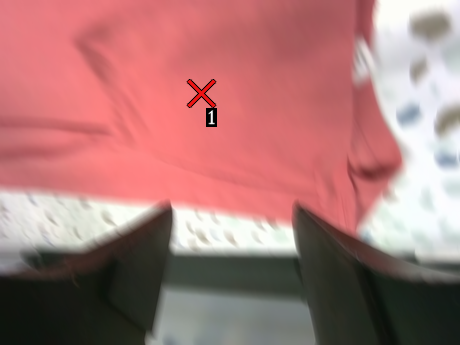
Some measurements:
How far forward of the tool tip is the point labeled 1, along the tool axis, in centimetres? 11.2 cm
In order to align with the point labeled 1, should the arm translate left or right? left
